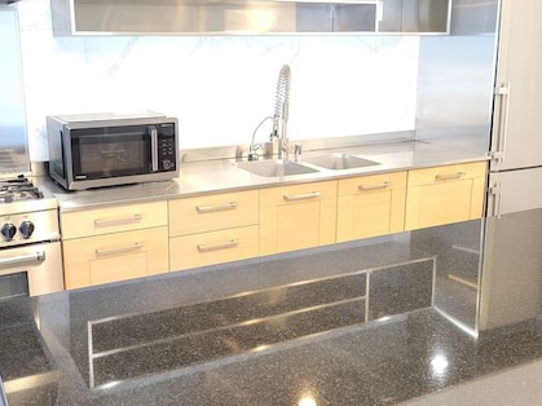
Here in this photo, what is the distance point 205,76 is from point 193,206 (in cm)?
90

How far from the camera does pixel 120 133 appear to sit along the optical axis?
269cm

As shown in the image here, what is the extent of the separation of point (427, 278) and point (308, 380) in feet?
1.90

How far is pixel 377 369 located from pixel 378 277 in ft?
1.48

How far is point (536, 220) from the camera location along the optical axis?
203 cm

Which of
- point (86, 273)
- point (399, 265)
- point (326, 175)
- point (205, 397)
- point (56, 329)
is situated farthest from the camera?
point (326, 175)

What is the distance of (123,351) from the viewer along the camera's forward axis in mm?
1173

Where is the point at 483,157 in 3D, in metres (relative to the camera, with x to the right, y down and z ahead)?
(1.22, -0.27, 3.57)

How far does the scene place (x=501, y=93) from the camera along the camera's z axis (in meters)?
3.51

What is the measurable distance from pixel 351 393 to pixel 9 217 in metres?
1.75

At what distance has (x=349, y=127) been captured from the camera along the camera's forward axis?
12.6 ft

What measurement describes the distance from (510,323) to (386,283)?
30 centimetres

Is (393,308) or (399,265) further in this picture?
(399,265)

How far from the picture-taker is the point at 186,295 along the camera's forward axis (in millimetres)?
1434

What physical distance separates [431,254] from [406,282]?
24 centimetres

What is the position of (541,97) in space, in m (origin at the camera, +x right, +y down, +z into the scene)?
(1.61, -0.63, 3.68)

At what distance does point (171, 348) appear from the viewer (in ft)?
3.89

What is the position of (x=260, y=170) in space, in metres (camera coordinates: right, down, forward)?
(-0.06, -0.18, 3.40)

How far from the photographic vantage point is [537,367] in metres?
1.13

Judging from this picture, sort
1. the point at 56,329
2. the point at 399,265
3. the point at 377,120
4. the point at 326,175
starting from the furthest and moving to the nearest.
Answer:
the point at 377,120 → the point at 326,175 → the point at 399,265 → the point at 56,329

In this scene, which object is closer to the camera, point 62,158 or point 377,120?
point 62,158

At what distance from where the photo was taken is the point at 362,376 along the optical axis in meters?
1.09

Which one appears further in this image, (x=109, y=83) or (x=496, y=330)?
(x=109, y=83)
